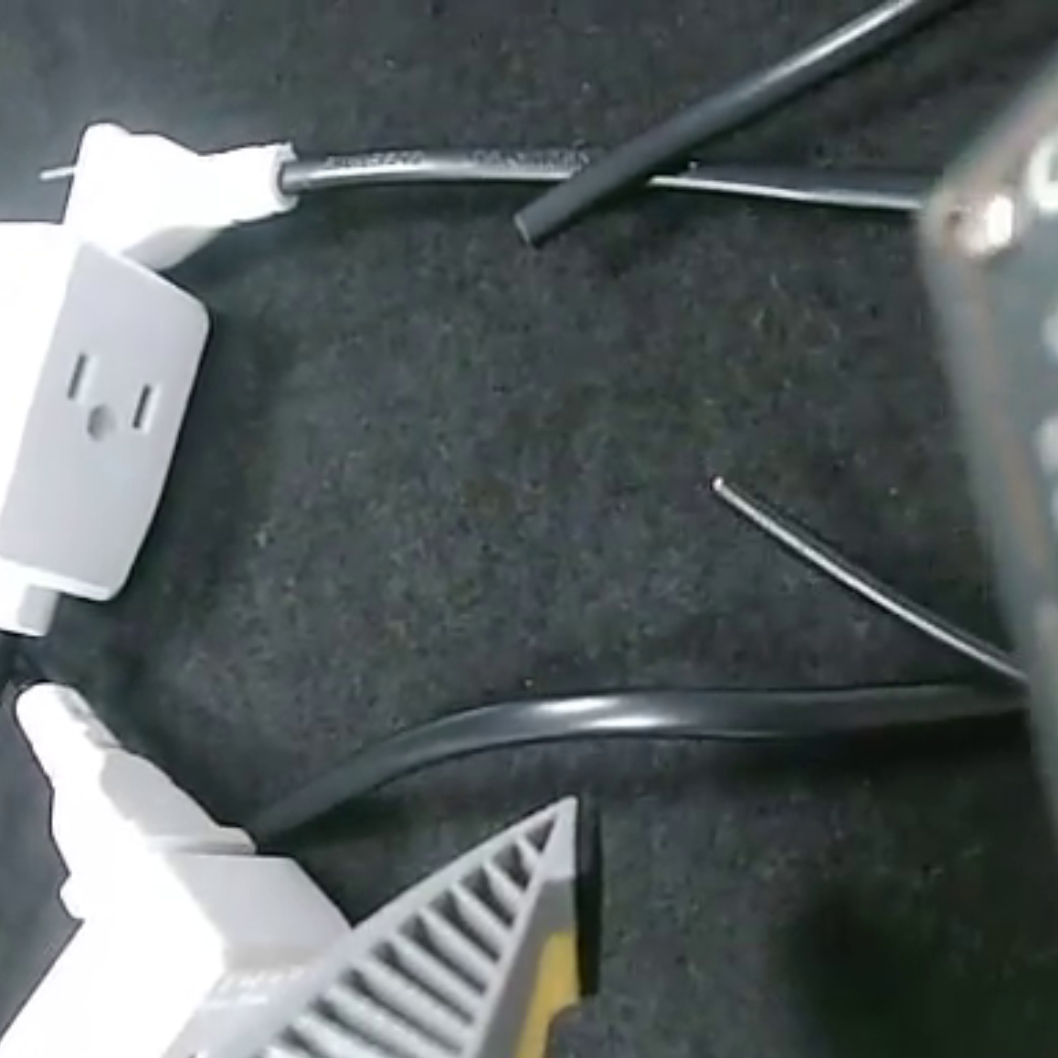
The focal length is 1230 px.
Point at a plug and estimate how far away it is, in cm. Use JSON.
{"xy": [67, 343], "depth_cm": 17.9}
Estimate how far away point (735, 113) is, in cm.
16.8
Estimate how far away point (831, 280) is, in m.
0.162
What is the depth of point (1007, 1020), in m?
0.138
